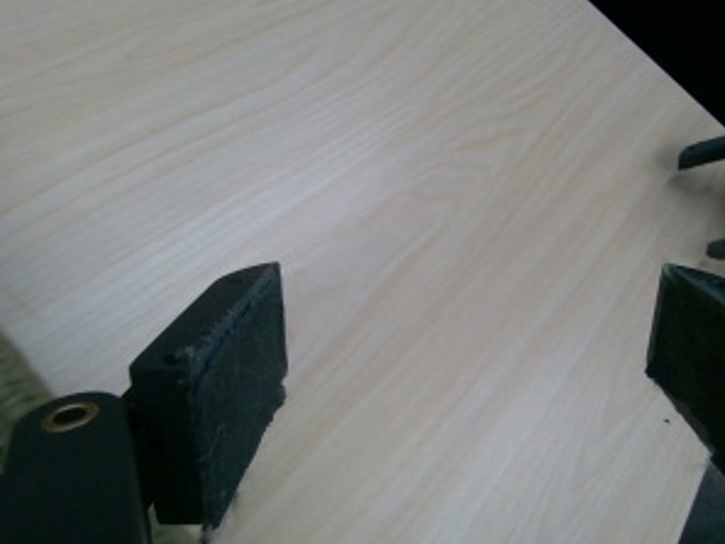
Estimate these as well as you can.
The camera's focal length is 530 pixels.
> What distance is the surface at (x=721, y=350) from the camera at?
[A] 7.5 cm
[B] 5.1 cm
[A]
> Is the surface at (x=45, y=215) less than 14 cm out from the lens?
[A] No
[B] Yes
[A]
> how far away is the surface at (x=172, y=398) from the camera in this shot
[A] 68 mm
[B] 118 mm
[A]
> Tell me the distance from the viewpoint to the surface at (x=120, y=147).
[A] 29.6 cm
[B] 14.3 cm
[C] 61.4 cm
[A]
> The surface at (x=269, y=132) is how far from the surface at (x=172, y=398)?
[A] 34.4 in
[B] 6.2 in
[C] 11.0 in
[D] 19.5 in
[C]
